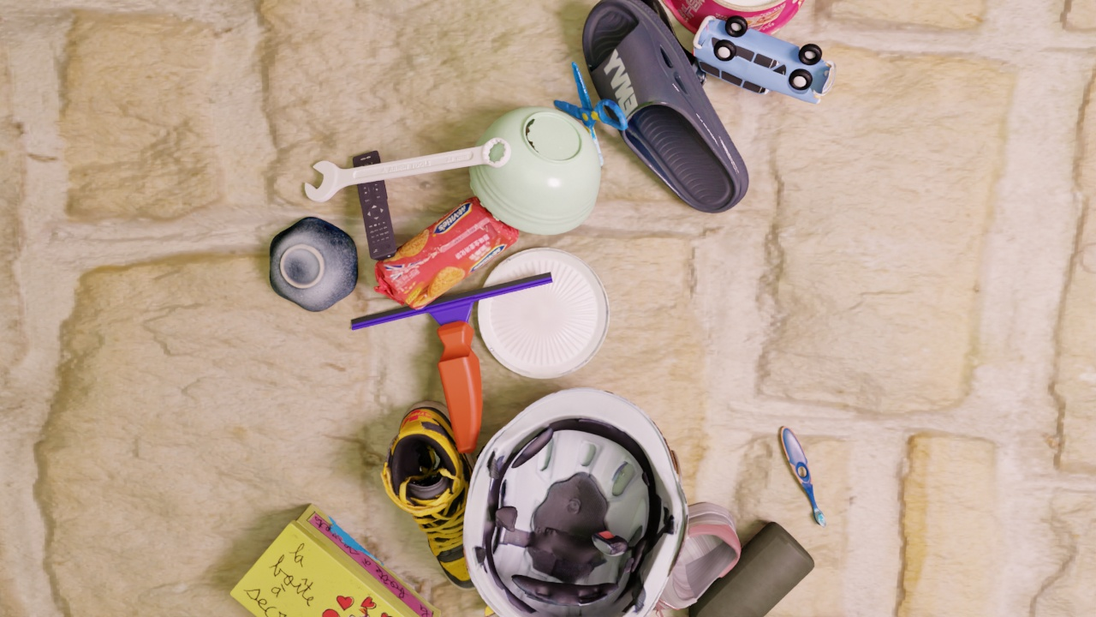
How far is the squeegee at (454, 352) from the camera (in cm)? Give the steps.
Opposite edges: (351, 327), (552, 277)
Real span parallel to the image plane: about 23.7 cm
Span in pixels = sqrt((552 - 351)^2 + (327 - 277)^2) = 207 px
Focal length: about 790 px
Depth = focal length * real span / span in pixels = 790 * 23.7 / 207 = 90.4 cm
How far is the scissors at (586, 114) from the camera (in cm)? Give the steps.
Opposite edges: (571, 63), (624, 131)
Real span parallel to the image plane: about 9.6 cm
Span in pixels = sqrt((624 - 571)^2 + (131 - 63)^2) = 86 px
Depth = focal length * real span / span in pixels = 790 * 9.6 / 86 = 88.2 cm
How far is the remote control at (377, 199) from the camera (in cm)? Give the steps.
Opposite edges: (365, 152), (385, 258)
Real span parallel to the image plane: about 12.3 cm
Span in pixels = sqrt((385 - 365)^2 + (258 - 152)^2) = 108 px
Depth = focal length * real span / span in pixels = 790 * 12.3 / 108 = 90.0 cm
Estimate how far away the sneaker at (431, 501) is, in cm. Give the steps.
Opposite edges: (443, 405), (441, 568)
Real span parallel to the image plane: about 18.7 cm
Span in pixels = sqrt((443 - 441)^2 + (568 - 405)^2) = 163 px
Depth = focal length * real span / span in pixels = 790 * 18.7 / 163 = 90.6 cm
